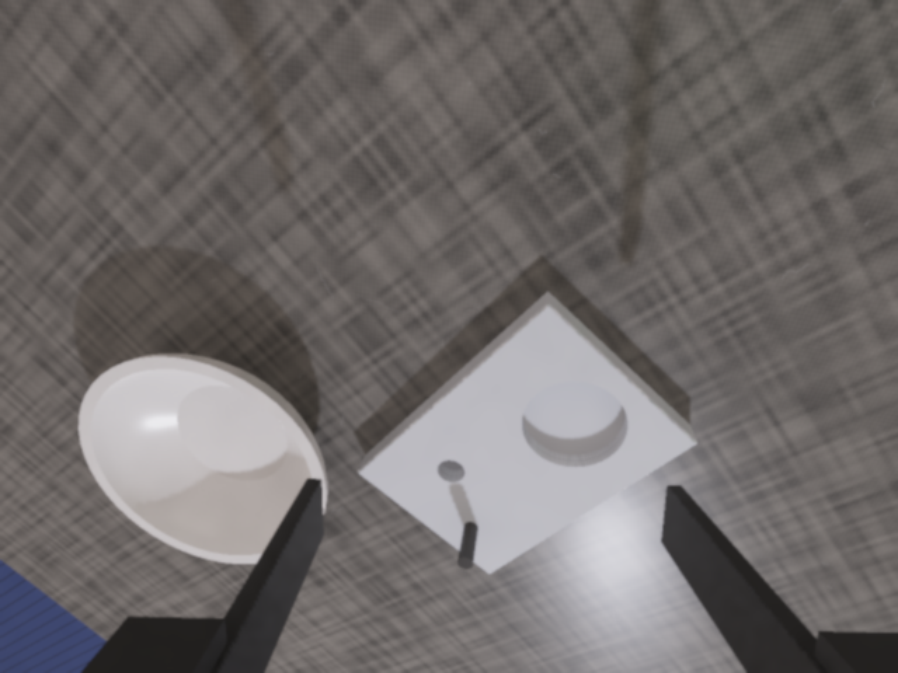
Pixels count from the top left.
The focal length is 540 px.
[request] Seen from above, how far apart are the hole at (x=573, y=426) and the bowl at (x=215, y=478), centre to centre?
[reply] 12.1cm.
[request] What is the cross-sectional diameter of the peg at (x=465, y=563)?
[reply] 0.5cm.
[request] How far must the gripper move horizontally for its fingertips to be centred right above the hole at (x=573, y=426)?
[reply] 2.1cm.
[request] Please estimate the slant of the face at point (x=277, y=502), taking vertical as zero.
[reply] 50°.
